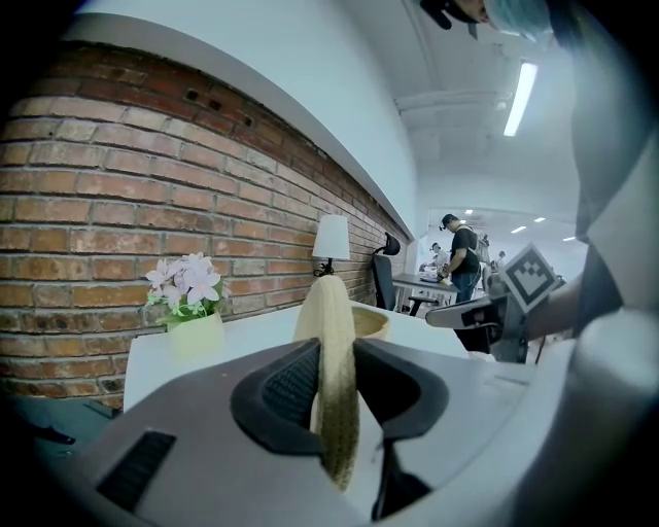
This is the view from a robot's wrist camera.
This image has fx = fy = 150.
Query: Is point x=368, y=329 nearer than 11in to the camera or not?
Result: No
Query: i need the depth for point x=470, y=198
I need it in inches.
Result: 85.0
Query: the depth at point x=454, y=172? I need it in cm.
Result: 227.2
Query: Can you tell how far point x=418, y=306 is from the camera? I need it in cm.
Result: 138.3
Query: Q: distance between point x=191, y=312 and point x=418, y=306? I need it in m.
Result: 1.630
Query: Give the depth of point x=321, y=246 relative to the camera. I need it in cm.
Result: 60.4
